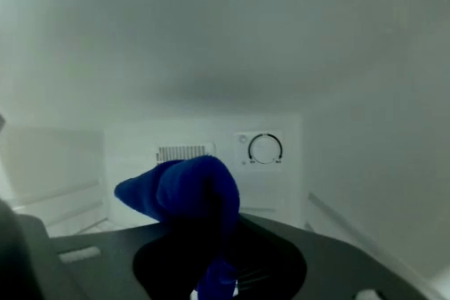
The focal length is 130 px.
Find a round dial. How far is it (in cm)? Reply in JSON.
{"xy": [264, 150], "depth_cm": 17.3}
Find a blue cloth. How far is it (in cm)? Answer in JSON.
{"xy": [197, 188], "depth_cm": 7.5}
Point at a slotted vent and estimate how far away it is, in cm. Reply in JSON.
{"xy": [165, 153], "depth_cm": 19.6}
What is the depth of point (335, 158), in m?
0.098
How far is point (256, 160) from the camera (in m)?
0.176
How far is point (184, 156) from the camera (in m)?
0.192
